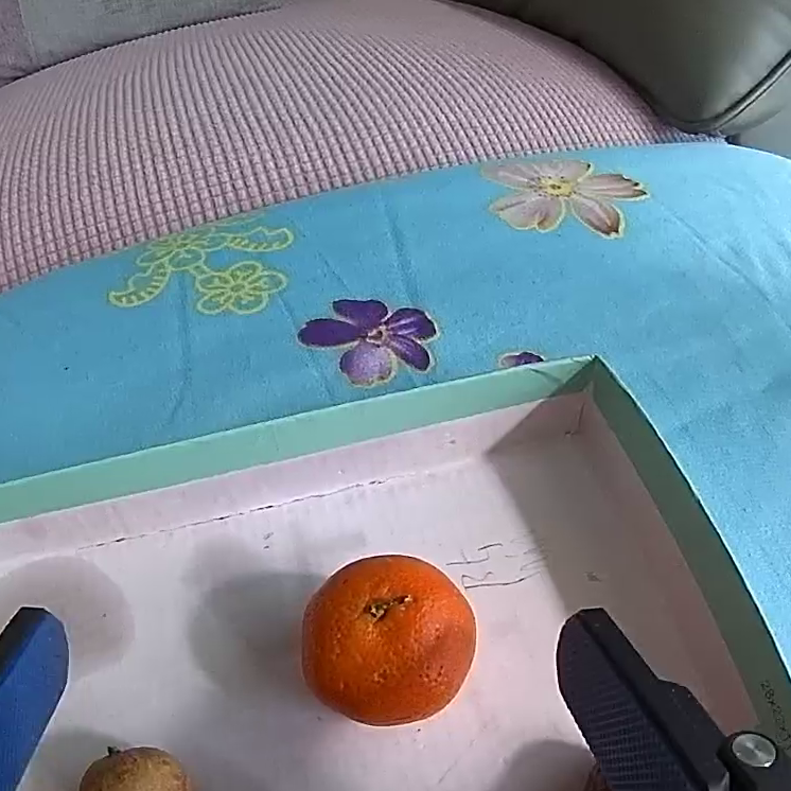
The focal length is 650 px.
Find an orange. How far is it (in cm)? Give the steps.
Pixel: (390, 628)
Edges: (302, 640), (475, 640)
Apparent span = 475 - 302 = 173 px
True span ≈ 3.6 cm
Depth = focal length × true span / apparent span = 650 × 3.6 / 173 = 13.5 cm
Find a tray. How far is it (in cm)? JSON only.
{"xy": [178, 561], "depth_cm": 17.8}
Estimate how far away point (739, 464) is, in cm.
16.9
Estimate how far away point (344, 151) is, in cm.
33.9
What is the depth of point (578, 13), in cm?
40.2
